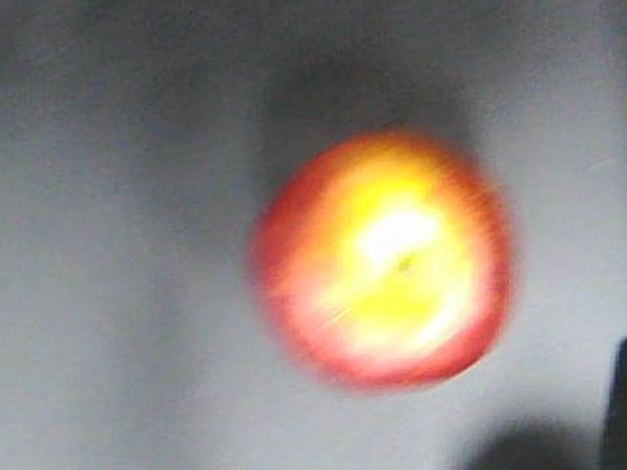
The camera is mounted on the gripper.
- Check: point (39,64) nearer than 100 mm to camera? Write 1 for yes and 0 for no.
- 0
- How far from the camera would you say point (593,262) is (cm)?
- 31.5 cm.
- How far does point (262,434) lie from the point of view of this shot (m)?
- 0.336 m.
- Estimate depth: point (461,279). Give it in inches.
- 9.7 in.
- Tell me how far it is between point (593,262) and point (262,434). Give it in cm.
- 12.4 cm.
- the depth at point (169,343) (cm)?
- 33.7 cm.
